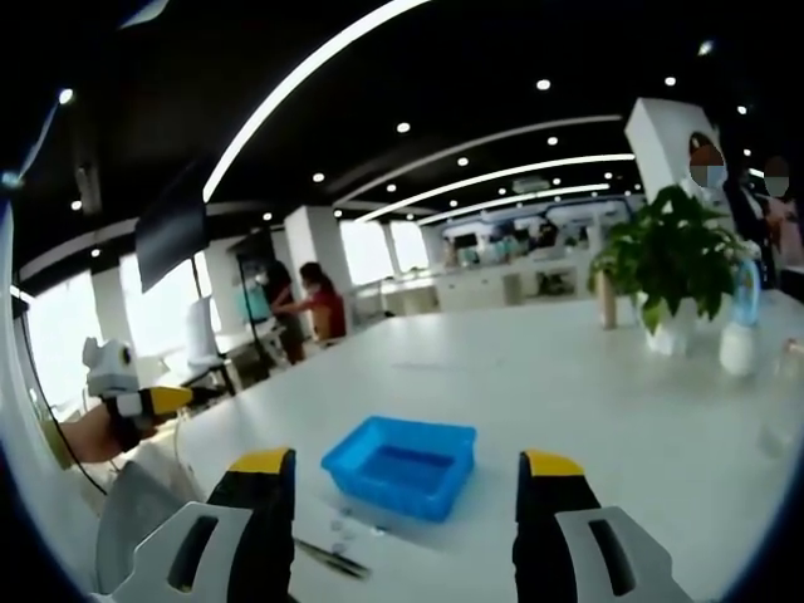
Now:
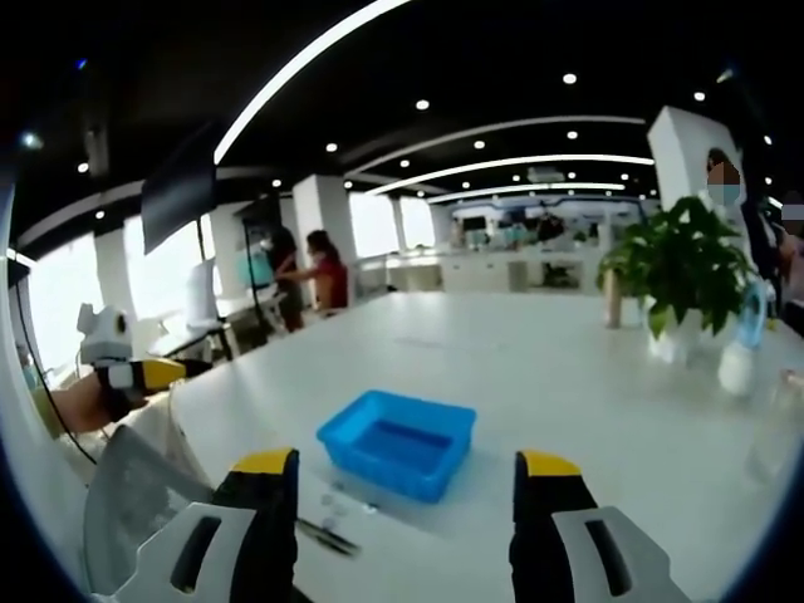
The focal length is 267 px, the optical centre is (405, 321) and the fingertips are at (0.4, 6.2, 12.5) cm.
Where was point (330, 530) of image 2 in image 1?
[340, 554]
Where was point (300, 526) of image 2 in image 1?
[311, 552]
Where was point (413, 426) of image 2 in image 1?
[416, 448]
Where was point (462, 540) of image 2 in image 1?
[468, 556]
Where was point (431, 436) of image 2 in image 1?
[434, 457]
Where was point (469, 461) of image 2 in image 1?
[472, 479]
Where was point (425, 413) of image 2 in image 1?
[427, 435]
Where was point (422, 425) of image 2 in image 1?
[425, 447]
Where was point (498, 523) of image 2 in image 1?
[503, 536]
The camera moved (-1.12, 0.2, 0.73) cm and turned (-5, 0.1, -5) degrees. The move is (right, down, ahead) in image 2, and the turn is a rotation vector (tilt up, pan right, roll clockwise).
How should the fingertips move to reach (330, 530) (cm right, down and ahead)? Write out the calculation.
Match in image 1: (340, 554)
Lens distortion: too large to triangulate
Depth ≈ 20.9 cm
Right of the camera ≈ -7.9 cm
Down from the camera ≈ 21.9 cm
Offset = (right, down, depth) − fingertips = (-7.9, 21.9, 20.9) − (0.4, 6.2, 12.5) = (-8.3, 15.7, 8.4) cm
If I closed now, would that point be between the fingertips? no
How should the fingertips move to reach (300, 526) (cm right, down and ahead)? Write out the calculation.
Match in image 1: (311, 552)
Lens distortion: too large to triangulate
Depth ≈ 21.0 cm
Right of the camera ≈ -11.4 cm
Down from the camera ≈ 22.3 cm
Offset = (right, down, depth) − fingertips = (-11.4, 22.3, 21.0) − (0.4, 6.2, 12.5) = (-11.8, 16.1, 8.5) cm
If I closed now, would that point be between the fingertips? no
